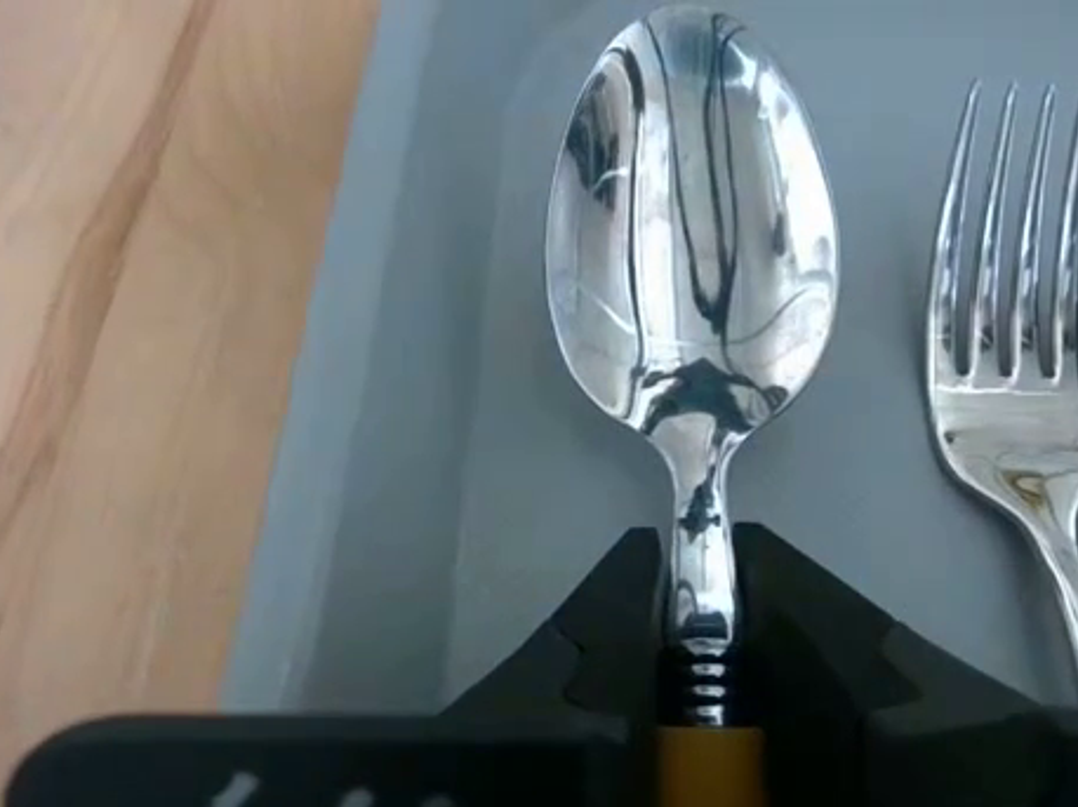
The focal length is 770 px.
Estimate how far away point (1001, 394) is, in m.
0.123
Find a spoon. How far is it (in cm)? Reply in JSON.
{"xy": [693, 231], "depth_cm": 10.3}
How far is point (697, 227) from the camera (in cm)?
10.3
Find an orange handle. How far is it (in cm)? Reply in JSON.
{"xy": [714, 803], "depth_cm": 7.8}
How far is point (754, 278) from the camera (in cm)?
10.3
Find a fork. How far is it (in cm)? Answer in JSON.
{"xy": [1013, 434], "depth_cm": 12.0}
